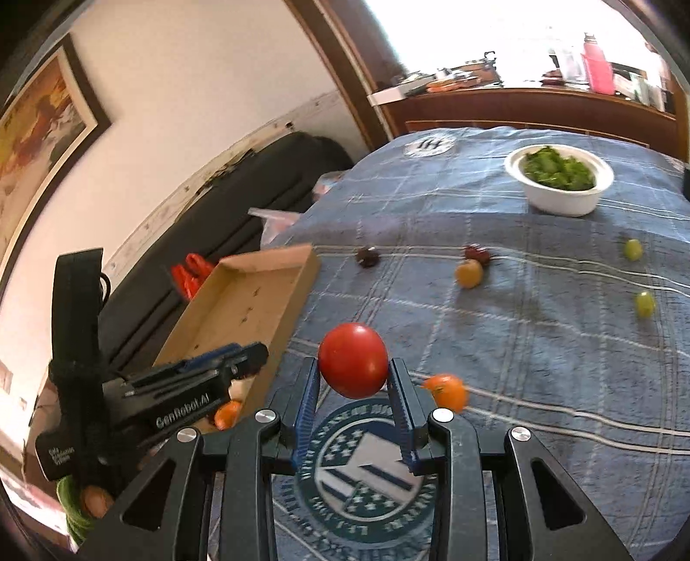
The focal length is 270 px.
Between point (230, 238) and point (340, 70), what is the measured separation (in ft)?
3.43

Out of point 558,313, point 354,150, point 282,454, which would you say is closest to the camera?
point 282,454

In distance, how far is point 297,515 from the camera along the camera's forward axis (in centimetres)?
14.6

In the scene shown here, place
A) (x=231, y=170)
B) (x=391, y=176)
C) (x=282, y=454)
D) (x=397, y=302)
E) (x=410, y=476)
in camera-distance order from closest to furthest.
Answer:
1. (x=282, y=454)
2. (x=410, y=476)
3. (x=397, y=302)
4. (x=391, y=176)
5. (x=231, y=170)

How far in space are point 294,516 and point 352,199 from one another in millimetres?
484

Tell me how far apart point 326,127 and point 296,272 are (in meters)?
1.36

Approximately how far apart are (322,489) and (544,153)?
0.43m

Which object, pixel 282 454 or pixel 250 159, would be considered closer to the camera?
pixel 282 454

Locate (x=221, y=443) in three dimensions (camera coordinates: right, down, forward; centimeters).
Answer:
(-3.8, 4.9, 6.5)

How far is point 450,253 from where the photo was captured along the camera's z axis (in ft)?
0.93

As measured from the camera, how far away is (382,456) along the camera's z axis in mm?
164

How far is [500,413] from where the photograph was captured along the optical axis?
0.15 metres

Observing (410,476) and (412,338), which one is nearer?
(410,476)

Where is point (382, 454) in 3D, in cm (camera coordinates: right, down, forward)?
(2.7, 12.7, 16.5)

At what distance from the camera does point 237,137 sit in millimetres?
1219

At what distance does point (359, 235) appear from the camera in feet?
1.25

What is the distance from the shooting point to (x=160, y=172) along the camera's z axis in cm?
107.5

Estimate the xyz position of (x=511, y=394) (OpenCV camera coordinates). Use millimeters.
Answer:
(120, 80, 152)

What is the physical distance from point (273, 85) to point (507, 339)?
1.64 metres

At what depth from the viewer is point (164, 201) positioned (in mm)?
1128

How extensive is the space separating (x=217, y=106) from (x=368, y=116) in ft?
2.75

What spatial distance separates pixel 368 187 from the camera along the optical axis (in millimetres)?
503

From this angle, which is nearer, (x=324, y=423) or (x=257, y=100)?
(x=324, y=423)
